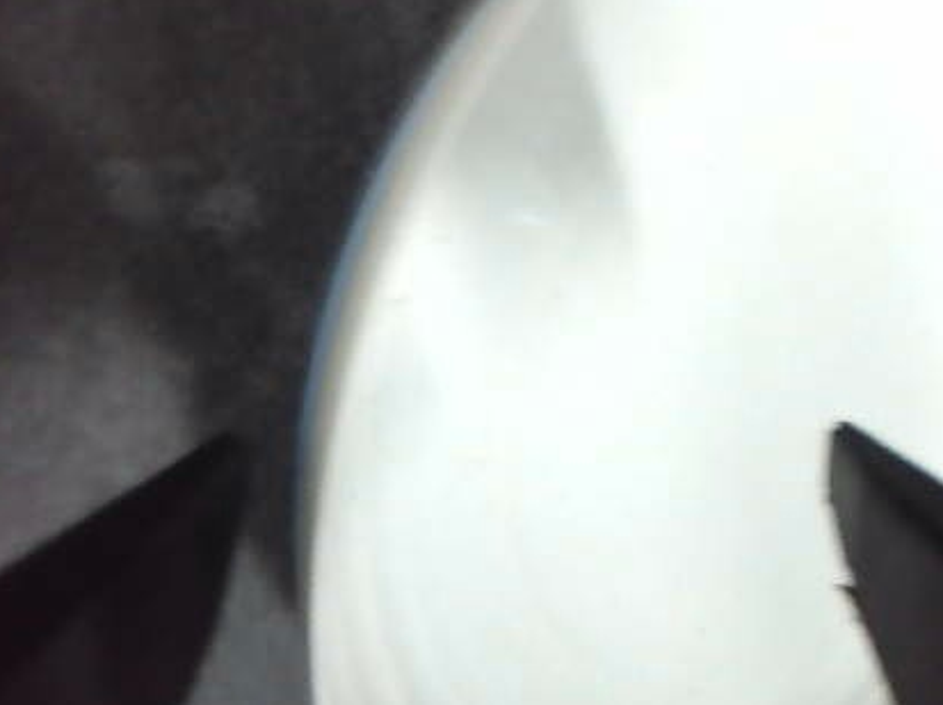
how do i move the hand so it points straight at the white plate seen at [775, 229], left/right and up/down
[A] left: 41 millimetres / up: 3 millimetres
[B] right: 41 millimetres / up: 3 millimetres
B
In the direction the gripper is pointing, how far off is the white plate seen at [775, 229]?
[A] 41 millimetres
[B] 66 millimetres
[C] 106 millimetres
B
